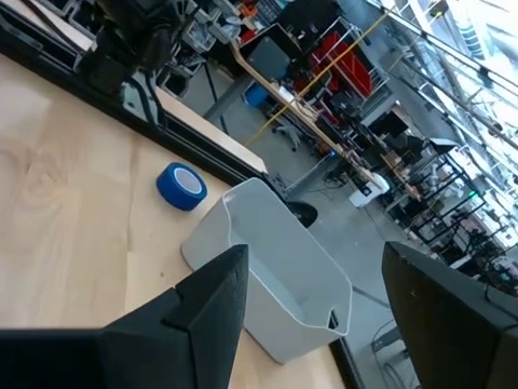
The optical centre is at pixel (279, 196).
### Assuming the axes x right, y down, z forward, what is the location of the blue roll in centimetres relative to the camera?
(-11.9, -1.0, 41.9)

